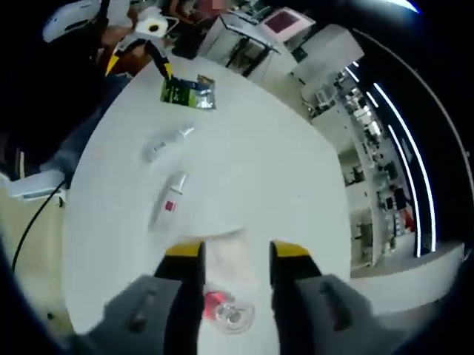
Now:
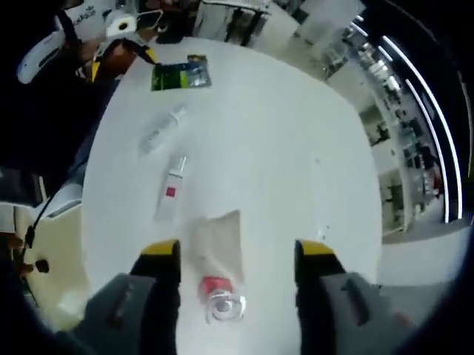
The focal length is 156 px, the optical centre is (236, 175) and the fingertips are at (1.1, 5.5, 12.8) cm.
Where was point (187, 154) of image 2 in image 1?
[187, 172]
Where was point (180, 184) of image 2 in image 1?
[178, 200]
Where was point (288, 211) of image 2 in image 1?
[270, 237]
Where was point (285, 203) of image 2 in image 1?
[268, 229]
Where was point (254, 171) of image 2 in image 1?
[245, 198]
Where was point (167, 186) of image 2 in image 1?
[166, 199]
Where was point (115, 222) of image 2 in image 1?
[105, 226]
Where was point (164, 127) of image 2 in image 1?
[170, 141]
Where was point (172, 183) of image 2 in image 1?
[172, 197]
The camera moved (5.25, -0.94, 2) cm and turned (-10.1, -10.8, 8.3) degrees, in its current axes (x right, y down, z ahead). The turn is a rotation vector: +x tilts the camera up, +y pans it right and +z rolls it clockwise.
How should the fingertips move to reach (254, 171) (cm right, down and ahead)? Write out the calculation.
Match in image 1: (245, 198)
Lens distortion: small
With the camera's turn undone = (245, 198) rotated by (10.1, 10.8, -8.3) degrees = (276, 167)
Disparity in x = 276 - 254 = 22 px
Pixels from centre = 276 - 236 = 40 px
Depth = (focal length * move right - pixels from centre * move ahead) / disparity = (156 * 5.25 - 40 * 2) / 22 = (819 - 80) / 22 = 739 / 22 = 33.6 cm
Right of the camera = (x - centre x) * depth / focal length = (254 - 236) * 33.6 / 156 = 3.9 cm
Down from the camera = (y - centre y) * depth / focal length = (171 - 175) * 33.6 / 156 = -0.9 cm
Offset = (right, down, depth) - fingertips = (3.9, -0.9, 33.6) - (1.1, 5.5, 12.8) = (2.8, -6.4, 20.8) cm
Between the fingers? no
